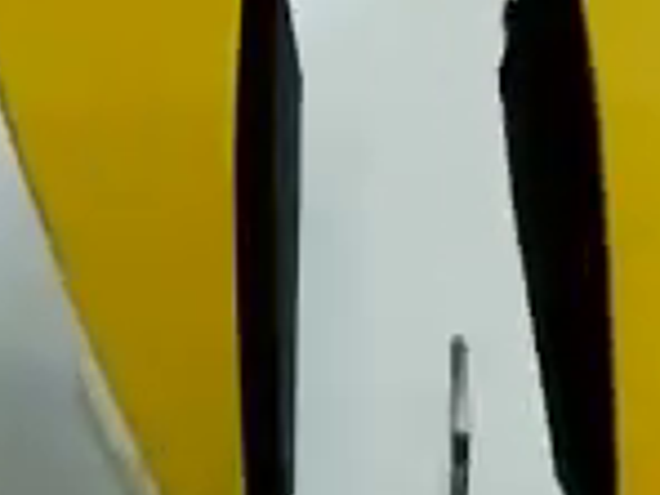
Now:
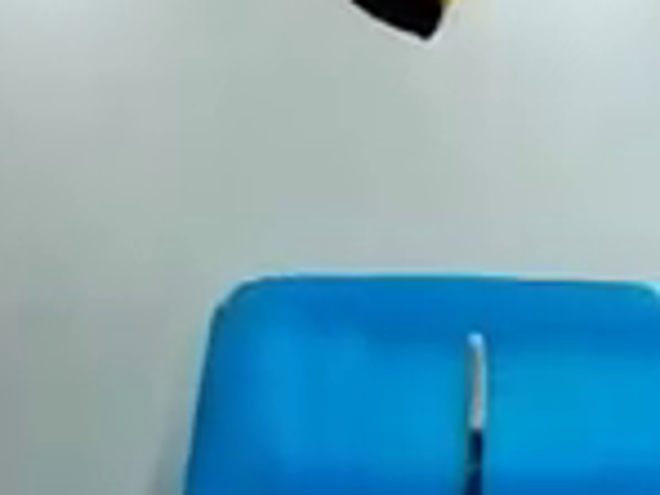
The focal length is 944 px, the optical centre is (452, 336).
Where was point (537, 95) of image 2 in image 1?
out of view
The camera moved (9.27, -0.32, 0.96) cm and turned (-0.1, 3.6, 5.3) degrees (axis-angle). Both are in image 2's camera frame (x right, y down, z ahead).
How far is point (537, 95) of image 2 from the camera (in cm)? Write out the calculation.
Same point in image 1: out of view, so can't triangulate
Depth ≈ 31.4 cm
